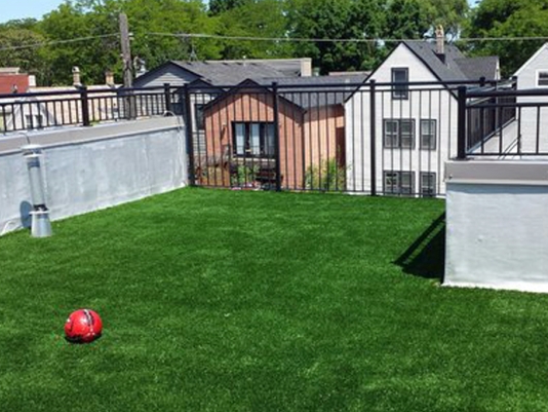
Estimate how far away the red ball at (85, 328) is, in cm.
490.2
